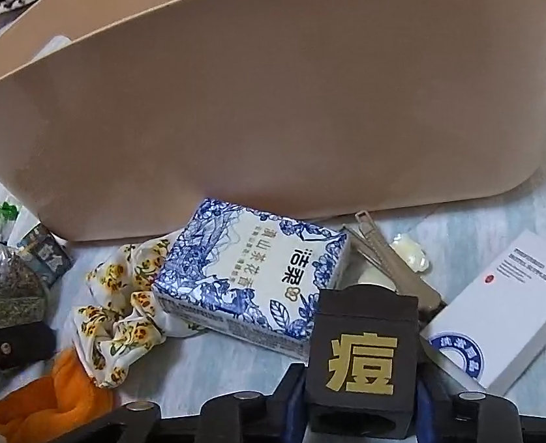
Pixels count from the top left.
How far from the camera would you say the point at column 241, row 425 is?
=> Approximately 9 cm.
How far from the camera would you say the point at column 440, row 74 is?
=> Approximately 14 cm.
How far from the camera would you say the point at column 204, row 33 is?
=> Approximately 14 cm.
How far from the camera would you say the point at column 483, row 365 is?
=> Approximately 13 cm.
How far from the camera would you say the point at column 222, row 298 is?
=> Approximately 17 cm.
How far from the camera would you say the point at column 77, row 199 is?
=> Approximately 22 cm.
